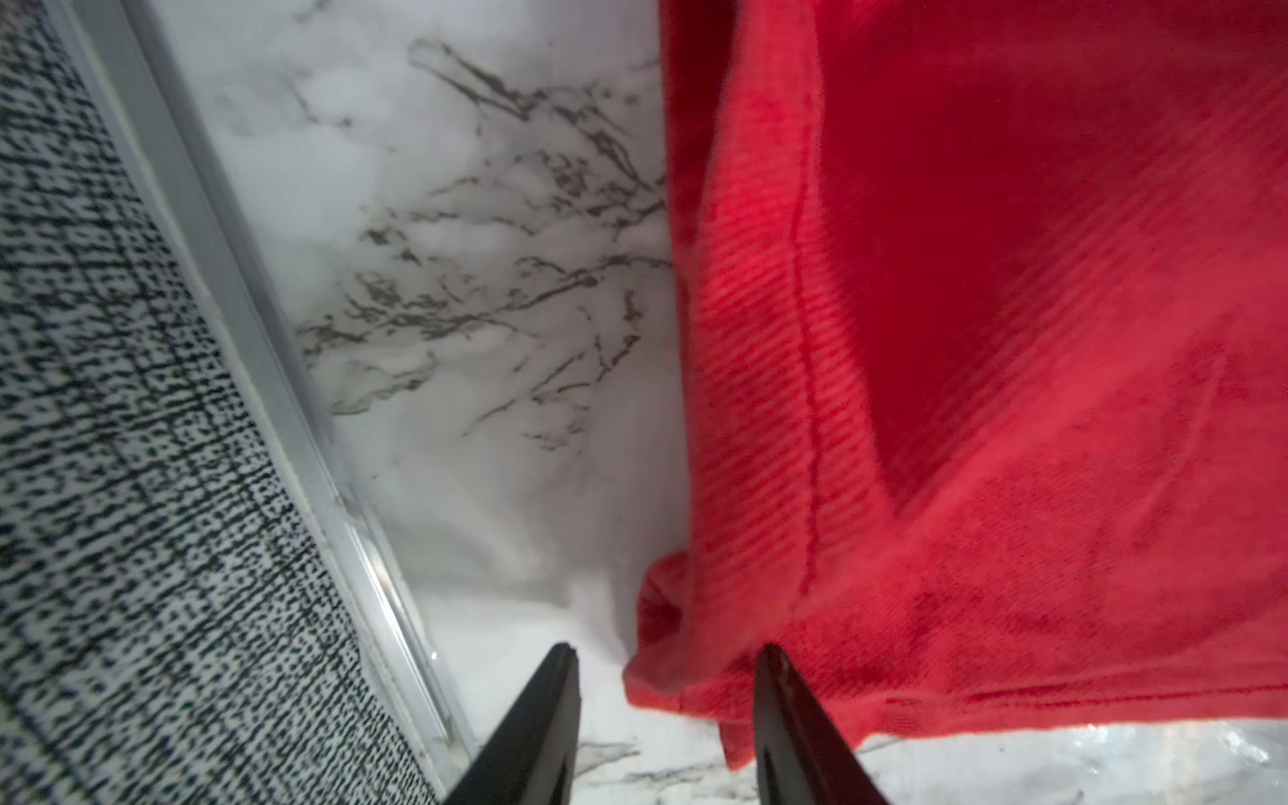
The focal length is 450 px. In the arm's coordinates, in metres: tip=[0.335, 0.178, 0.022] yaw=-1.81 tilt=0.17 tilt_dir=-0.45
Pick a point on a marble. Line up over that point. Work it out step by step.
Marble: at (436, 141)
Going straight down, the gripper lands at: (656, 627)
Gap right in the picture ≈ -0.038 m
Gap up in the picture ≈ 0.096 m
Picture right, in the arm's axes = (cos(yaw), sin(yaw)) = (cos(-1.81), sin(-1.81)) = (-0.237, -0.972)
Picture up, in the arm's axes = (-sin(yaw), cos(yaw)) = (0.972, -0.237)
Move = gap right * picture right + gap up * picture up = -0.038 * (-0.237, -0.972) + 0.096 * (0.972, -0.237) = (0.102, 0.014) m
Target = tip + move = (0.335, 0.178) + (0.102, 0.014) = (0.437, 0.192) m
Distance to move = sqrt(0.102^2 + 0.014^2) = 0.103 m
Lined up before moving (within 0.02 m)? 0.103 >= 0.02, so no
